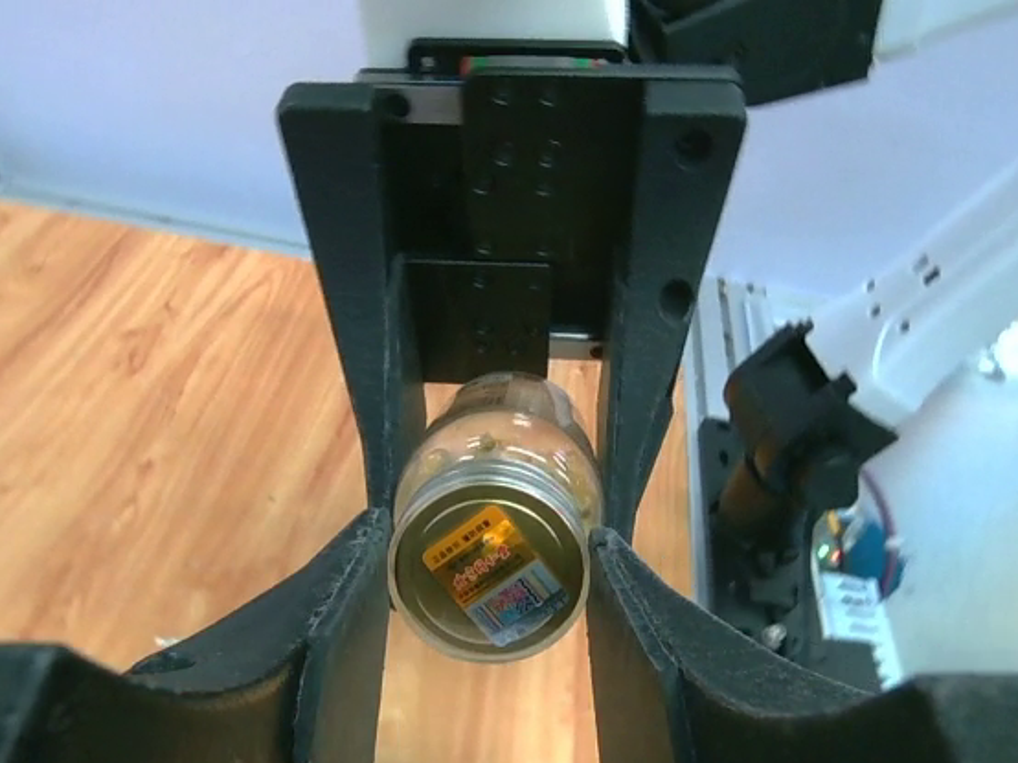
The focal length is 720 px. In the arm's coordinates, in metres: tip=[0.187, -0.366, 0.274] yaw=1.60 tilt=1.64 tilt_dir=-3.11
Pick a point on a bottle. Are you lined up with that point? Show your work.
Bottle: at (498, 504)
Going straight down, the gripper lands at: (492, 537)
Gap right in the image ≈ 0.000 m
Gap up in the image ≈ -0.006 m, after correcting for the viewing angle (in raw pixels, the point is above the landing spot)
Image right, in the arm's axes = (cos(yaw), sin(yaw)) = (cos(1.60), sin(1.60)) = (-0.029, 1.000)
Image up, in the arm's axes = (-sin(yaw), cos(yaw)) = (-1.000, -0.029)
Move = gap right * image right + gap up * image up = 0.000 * (-0.029, 1.000) + (-0.006) * (-1.000, -0.029) = (0.006, 0.000) m
Goal = tip + move = (0.187, -0.366) + (0.006, 0.000) = (0.193, -0.366) m
Length of the move = sqrt(0.006^2 + 0.000^2) = 0.006 m
Lined up (within 0.02 m)? 0.006 < 0.02, so yes
